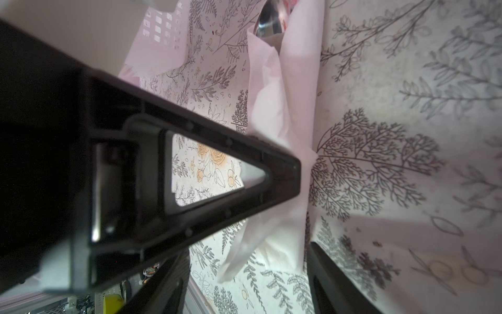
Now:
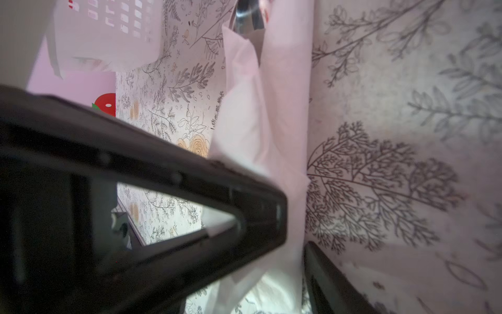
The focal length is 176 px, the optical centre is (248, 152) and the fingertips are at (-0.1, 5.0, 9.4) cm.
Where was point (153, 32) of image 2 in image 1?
[179, 41]
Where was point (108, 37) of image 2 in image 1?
[143, 46]
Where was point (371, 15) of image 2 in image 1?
[370, 22]
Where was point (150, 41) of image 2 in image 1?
[177, 48]
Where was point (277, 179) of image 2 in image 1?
[294, 151]
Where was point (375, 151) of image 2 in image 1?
[374, 132]
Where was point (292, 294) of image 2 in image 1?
[295, 255]
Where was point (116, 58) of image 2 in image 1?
[145, 64]
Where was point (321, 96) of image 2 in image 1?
[329, 89]
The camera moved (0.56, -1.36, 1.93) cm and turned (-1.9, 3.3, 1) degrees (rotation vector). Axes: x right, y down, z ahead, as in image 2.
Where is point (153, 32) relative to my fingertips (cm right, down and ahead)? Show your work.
In image 1: (179, 41)
Lens distortion: small, but non-square pixels can throw off triangulation
Estimated depth ≈ 22.4 cm
Right of the camera ≈ -12.2 cm
Down from the camera ≈ -14.4 cm
Offset = (right, down, depth) - fingertips = (-12.2, -14.4, 22.4) - (-0.1, 5.0, 9.4) = (-12.1, -19.4, 13.0) cm
Between the fingers? no
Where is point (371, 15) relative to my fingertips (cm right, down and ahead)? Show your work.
In image 1: (370, 22)
Lens distortion: small
Corrected for the turn = (370, 22) rotated by (1.9, -3.3, -1) degrees = (356, 16)
Shift in x = 356 - 371 = -15 px
Pixels from centre = 356 - 248 = 108 px
Depth = (focal length · move right - pixels from centre · move ahead) / shift = (176 · 0.56 - 108 · 1.93) / (-15) = (98.56 - 208.44) / (-15) = -109.88 / (-15) = 7.3 cm
Right of the camera ≈ 5.1 cm
Down from the camera ≈ -5.4 cm
Offset = (right, down, depth) - fingertips = (5.1, -5.4, 7.3) - (-0.1, 5.0, 9.4) = (5.2, -10.4, -2.1) cm
Between the fingers? no
